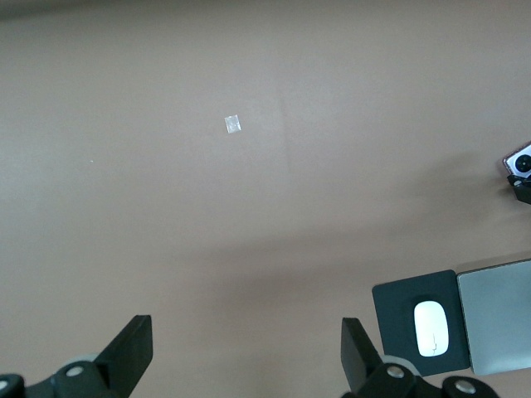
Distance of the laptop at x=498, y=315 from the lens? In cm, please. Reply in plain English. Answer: The distance between the lens and the laptop at x=498, y=315 is 61.6 cm.
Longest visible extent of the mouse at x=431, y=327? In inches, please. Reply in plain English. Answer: At full length, the mouse at x=431, y=327 measures close to 4.4 in.
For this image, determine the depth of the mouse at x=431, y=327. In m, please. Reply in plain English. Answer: The mouse at x=431, y=327 has a depth from the camera of 0.617 m.
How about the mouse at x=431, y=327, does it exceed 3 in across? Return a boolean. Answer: false
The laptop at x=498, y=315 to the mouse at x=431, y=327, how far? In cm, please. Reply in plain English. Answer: The laptop at x=498, y=315 and the mouse at x=431, y=327 sit about 13.0 cm from each other.
